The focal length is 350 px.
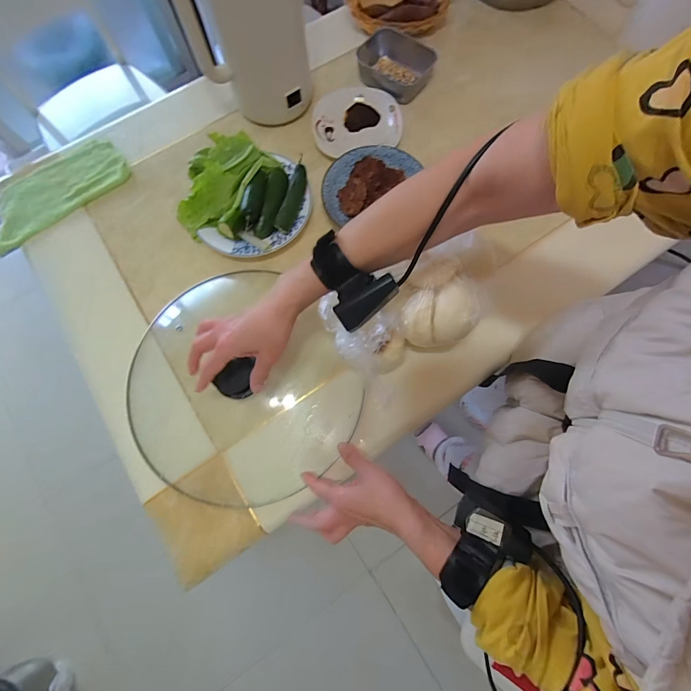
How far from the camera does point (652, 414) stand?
0.593 ft

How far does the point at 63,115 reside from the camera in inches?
41.49

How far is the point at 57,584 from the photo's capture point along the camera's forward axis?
3.710 feet

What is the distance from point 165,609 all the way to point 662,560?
64.03 inches

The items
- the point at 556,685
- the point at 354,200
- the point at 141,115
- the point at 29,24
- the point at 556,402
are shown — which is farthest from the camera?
the point at 29,24

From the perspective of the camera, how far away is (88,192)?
0.59 m

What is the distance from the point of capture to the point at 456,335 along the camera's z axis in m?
0.46

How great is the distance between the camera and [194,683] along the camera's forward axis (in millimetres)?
1164

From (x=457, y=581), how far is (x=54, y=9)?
70.24 inches

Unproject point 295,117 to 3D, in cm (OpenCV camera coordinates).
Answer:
(-9.2, -41.8, 63.4)

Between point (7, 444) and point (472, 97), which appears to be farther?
point (7, 444)

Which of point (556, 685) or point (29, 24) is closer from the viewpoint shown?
point (556, 685)

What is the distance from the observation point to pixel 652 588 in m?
0.17

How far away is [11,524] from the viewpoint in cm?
120.4

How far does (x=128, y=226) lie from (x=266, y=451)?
1.461 ft

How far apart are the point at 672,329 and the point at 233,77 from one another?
67.3 cm

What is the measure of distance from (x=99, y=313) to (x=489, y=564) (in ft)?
2.10

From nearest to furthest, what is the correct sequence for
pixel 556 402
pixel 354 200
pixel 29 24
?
1. pixel 556 402
2. pixel 354 200
3. pixel 29 24

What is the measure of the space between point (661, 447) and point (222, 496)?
18.78 inches

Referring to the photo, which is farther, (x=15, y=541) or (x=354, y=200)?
(x=15, y=541)

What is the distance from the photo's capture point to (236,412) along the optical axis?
512 millimetres

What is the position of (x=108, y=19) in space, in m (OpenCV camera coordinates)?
(-0.803, -1.101, 1.172)

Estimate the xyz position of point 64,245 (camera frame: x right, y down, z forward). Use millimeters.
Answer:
(-467, -166, 576)
